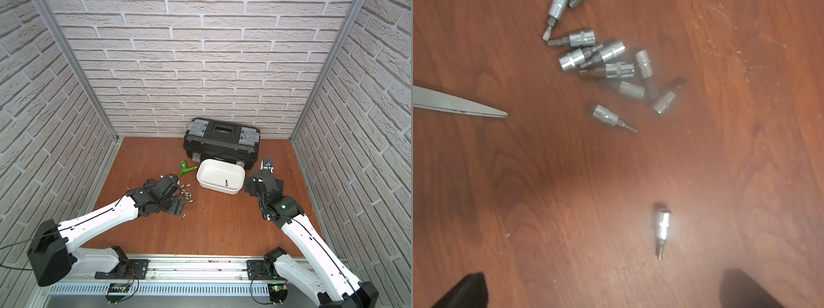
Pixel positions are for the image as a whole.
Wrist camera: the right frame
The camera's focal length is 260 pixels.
1. Can you estimate how far the surface at 530,195 is from the desktop at 806,173, in cm?
20.9
2. I'd like to know the distance between the surface at 486,293 and the surface at 654,149. Use cm.
13.5
3. The desktop at 806,173 is how far from the camera, in cm?
21.1
4. Estimate the camera's range to the surface at 732,111. Use cm.
20.3
5. At what distance from the camera does the surface at 660,255 appear, in cm?
20.2
6. What distance separates the surface at 501,26 from the surface at 660,255, in cm?
19.5
